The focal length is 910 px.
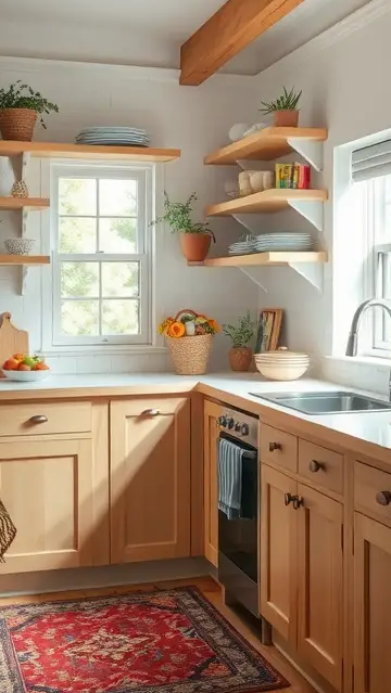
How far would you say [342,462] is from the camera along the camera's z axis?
2809 mm

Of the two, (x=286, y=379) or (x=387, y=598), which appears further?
(x=286, y=379)

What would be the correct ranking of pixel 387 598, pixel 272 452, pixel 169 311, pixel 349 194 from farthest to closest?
1. pixel 169 311
2. pixel 349 194
3. pixel 272 452
4. pixel 387 598

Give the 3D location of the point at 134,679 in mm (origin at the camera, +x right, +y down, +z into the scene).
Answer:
(-212, 1149, 3248)

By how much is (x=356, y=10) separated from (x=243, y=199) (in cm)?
101

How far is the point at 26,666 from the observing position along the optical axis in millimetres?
3377

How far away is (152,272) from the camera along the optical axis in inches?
192

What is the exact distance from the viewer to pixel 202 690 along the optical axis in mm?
3163

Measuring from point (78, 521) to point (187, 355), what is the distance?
1.00 metres

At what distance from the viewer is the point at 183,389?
13.9ft

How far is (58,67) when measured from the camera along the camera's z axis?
182 inches

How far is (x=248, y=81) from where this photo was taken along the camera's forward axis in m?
4.97

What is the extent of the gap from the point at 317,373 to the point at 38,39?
2.18m

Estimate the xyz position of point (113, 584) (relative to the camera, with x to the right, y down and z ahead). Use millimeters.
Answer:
(-380, 1100, 4332)

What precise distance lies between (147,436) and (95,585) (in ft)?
2.42

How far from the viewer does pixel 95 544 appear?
415 centimetres

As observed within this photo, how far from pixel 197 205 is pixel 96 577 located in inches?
78.5

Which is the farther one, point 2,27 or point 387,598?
point 2,27

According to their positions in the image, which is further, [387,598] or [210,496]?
[210,496]

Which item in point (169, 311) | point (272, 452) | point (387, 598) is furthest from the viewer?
point (169, 311)

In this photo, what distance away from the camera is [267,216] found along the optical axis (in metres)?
4.88

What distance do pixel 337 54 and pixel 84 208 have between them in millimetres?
1532

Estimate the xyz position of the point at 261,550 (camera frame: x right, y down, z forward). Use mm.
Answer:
(249, 770, 3518)
